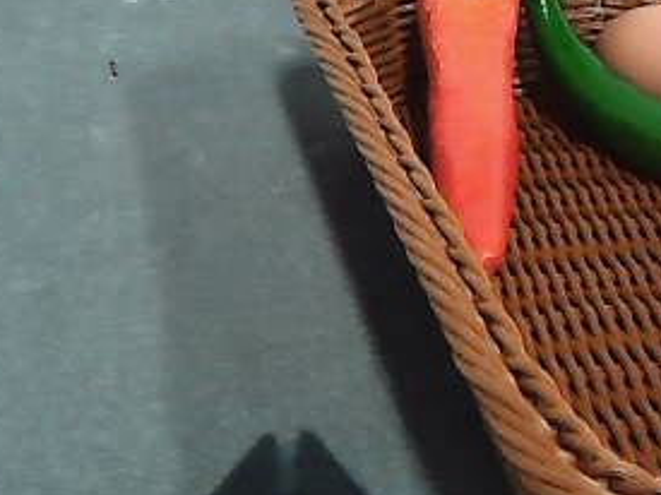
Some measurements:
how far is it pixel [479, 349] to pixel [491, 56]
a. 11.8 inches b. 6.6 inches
b. 6.6 inches
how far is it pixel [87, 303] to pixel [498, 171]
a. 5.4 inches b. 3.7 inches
a. 5.4 inches
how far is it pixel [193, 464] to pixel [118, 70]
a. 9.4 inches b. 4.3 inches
a. 9.4 inches
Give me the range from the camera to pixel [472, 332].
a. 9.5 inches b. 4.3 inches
a. 9.5 inches
